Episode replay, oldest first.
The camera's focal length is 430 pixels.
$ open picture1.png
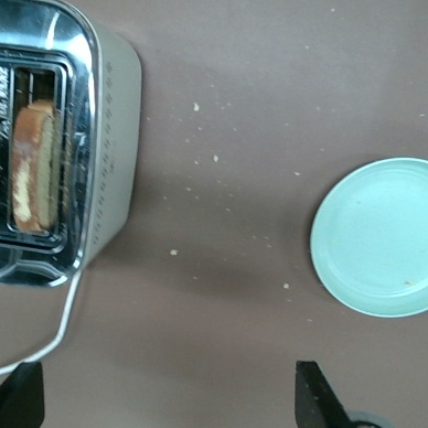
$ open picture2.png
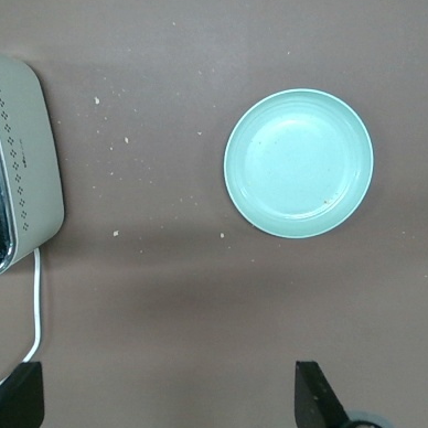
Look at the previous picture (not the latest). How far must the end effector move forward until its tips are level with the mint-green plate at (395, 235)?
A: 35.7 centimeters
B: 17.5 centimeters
A
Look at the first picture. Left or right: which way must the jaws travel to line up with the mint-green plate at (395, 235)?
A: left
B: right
B
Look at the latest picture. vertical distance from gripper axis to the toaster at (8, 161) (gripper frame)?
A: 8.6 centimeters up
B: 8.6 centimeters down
A
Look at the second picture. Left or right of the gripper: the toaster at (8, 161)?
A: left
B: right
A
